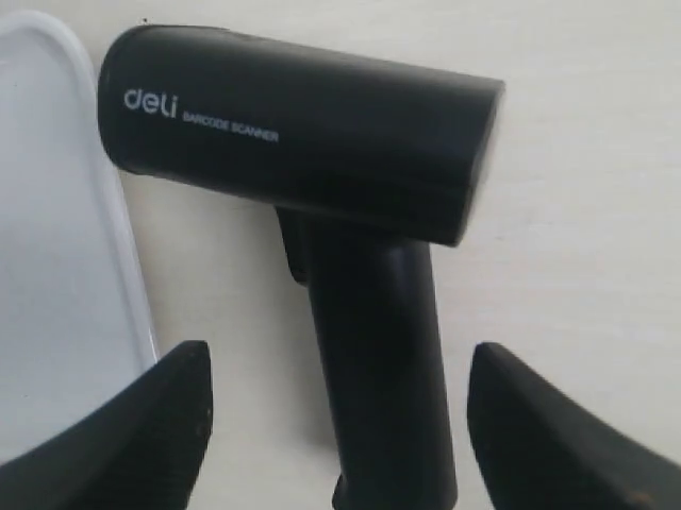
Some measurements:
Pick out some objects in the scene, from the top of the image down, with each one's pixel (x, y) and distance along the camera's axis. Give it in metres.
1. black barcode scanner: [364, 164], 0.116 m
2. white plastic tray: [76, 324], 0.245 m

